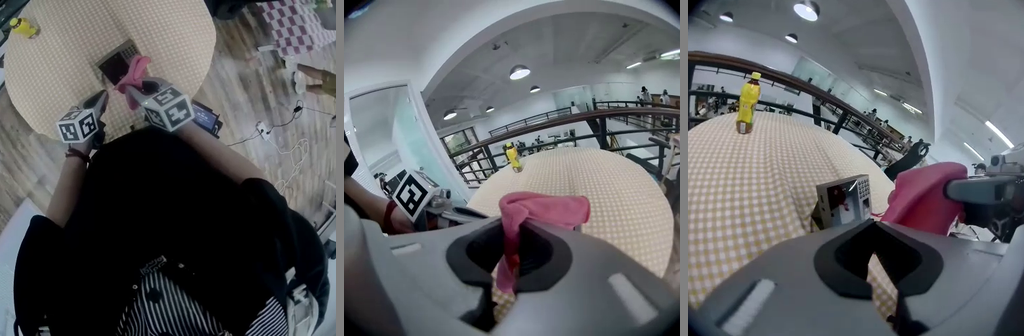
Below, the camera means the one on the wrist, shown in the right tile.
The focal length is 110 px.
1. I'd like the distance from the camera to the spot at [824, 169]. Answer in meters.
0.436 m
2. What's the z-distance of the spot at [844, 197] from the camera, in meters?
0.241 m
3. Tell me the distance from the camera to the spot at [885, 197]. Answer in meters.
0.515 m
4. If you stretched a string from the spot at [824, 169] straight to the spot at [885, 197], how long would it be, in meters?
0.323 m
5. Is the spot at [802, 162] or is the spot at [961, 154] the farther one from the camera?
the spot at [961, 154]
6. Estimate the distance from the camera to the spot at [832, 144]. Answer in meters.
0.671 m
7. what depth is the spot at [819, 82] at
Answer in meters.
5.961 m
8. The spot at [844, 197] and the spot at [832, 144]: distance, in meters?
0.498 m
